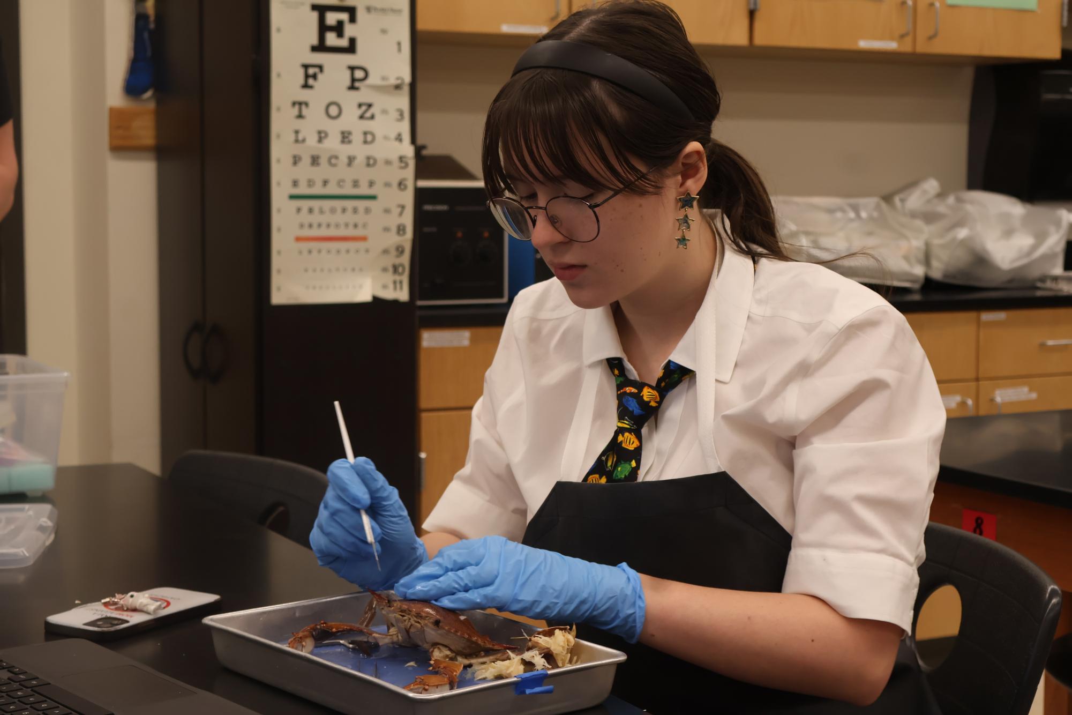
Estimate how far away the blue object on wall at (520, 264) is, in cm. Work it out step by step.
Endpoints: (511, 237), (510, 300)
Actual size ≈ 16.0 cm
Apparent size = √((511 - 510)² + (300 - 237)²) = 63 px
Focal length ≈ 1140 px
Depth = focal length × actual size / apparent size = 1140 × 16.0 / 63 = 289.5 cm
